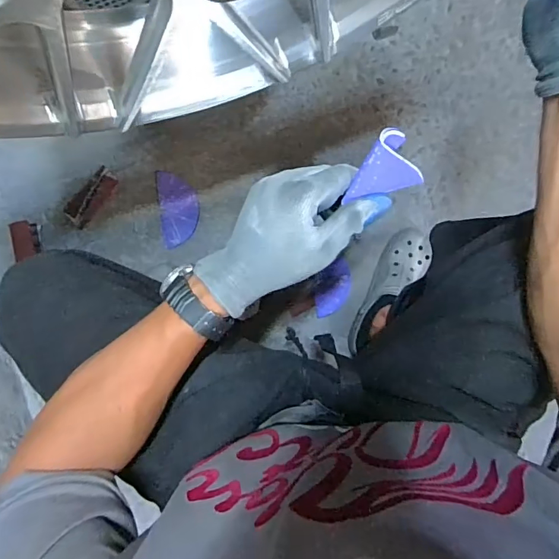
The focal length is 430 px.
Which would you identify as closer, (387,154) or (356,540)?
(356,540)

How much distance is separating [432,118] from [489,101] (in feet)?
0.394

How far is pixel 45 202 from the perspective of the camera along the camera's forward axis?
81.0 cm

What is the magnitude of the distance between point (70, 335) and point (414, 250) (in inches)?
24.44

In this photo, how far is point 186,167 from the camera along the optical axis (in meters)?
0.837

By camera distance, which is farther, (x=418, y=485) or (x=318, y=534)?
(x=418, y=485)

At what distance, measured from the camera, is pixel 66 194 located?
0.814 m

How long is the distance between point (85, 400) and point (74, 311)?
0.081 m

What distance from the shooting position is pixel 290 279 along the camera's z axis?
0.355 meters

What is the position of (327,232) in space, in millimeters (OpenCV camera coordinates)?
(39, -38, 348)

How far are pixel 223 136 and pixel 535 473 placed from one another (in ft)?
2.440

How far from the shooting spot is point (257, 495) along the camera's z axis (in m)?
0.368

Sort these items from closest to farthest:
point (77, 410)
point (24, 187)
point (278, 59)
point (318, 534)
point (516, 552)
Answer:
point (516, 552)
point (318, 534)
point (77, 410)
point (278, 59)
point (24, 187)

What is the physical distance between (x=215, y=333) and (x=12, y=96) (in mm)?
254

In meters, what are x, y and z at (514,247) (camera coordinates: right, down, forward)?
(0.230, -0.031, 0.421)

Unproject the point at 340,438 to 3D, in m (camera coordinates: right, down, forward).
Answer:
(0.064, 0.167, 0.451)

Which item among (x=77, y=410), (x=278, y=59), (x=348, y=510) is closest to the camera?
(x=348, y=510)

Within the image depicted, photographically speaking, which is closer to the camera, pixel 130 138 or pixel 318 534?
pixel 318 534

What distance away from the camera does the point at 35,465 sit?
33.6 cm

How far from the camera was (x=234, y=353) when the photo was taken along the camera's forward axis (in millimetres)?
471

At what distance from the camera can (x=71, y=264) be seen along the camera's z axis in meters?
0.407

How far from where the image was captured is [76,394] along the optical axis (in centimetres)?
35.8
